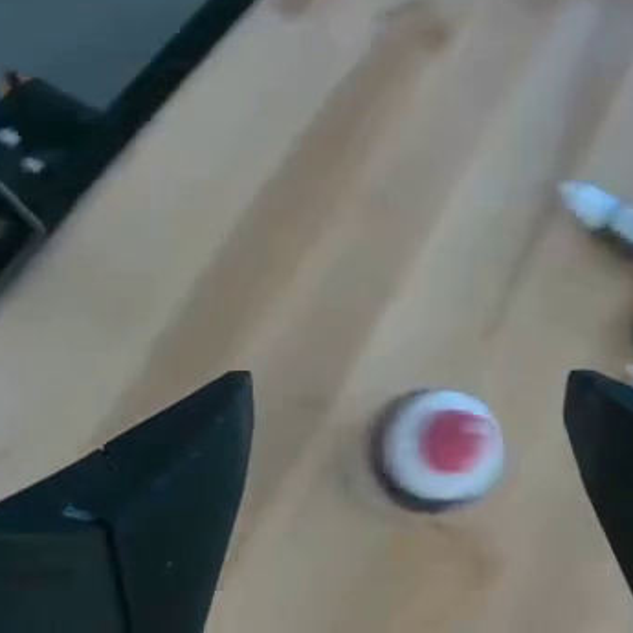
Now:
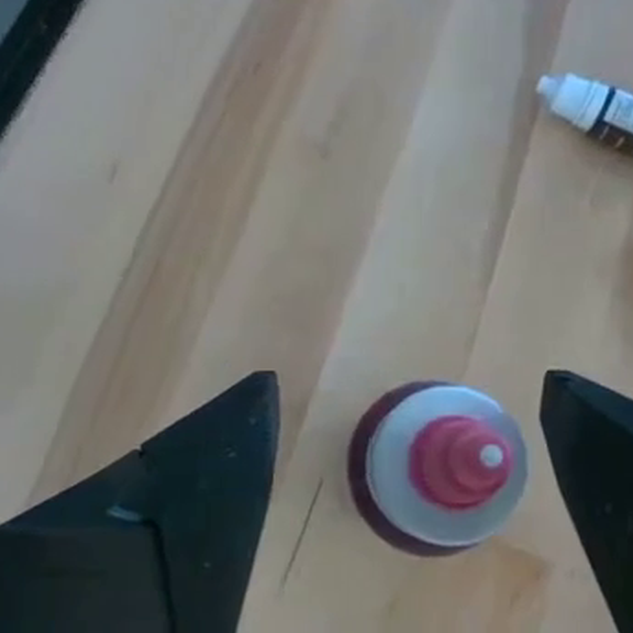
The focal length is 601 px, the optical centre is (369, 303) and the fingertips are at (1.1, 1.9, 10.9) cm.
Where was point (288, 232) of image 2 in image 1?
[342, 260]
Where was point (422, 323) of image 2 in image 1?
[439, 350]
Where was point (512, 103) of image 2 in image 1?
[538, 195]
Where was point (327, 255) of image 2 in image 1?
[369, 285]
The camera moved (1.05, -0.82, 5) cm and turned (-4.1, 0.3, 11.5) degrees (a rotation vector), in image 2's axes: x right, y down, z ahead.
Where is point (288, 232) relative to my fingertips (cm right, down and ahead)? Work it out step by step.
Match in image 1: (342, 260)
Lens distortion: small
With the camera's turn undone = (342, 260) rotated by (4.1, -0.3, -11.5) degrees = (326, 223)
Parallax in x = 326 - 288 = 38 px
Pixels from centre = 326 - 369 = -43 px
Depth = (focal length * move right - pixels from centre * move ahead) / parallax = (601 * 1.05 - (-43) * 5) / 38 = (631.05 - (-215)) / 38 = 846.05 / 38 = 22.3 cm
Right of the camera = (x - centre x) * depth / focal length = (288 - 369) * 22.3 / 601 = -3.0 cm
Down from the camera = (y - centre y) * depth / focal length = (232 - 303) * 22.3 / 601 = -2.6 cm
Offset = (right, down, depth) - fingertips = (-3.0, -2.6, 22.3) - (1.1, 1.9, 10.9) = (-4.1, -4.5, 11.4) cm
If I closed now, would that point be between the fingertips? no
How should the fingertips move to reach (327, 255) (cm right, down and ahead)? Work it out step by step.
Match in image 1: (369, 285)
Lens distortion: small
With the camera's turn undone = (369, 285) rotated by (4.1, -0.3, -11.5) degrees = (358, 243)
Parallax in x = 358 - 327 = 31 px
Pixels from centre = 358 - 369 = -11 px
Depth = (focal length * move right - pixels from centre * move ahead) / parallax = (601 * 1.05 - (-11) * 5) / 31 = (631.05 - (-55)) / 31 = 686.05 / 31 = 22.1 cm
Right of the camera = (x - centre x) * depth / focal length = (327 - 369) * 22.1 / 601 = -1.5 cm
Down from the camera = (y - centre y) * depth / focal length = (255 - 303) * 22.1 / 601 = -1.8 cm
Offset = (right, down, depth) - fingertips = (-1.5, -1.8, 22.1) - (1.1, 1.9, 10.9) = (-2.6, -3.7, 11.2) cm
If I closed now, would that point be between the fingertips? no
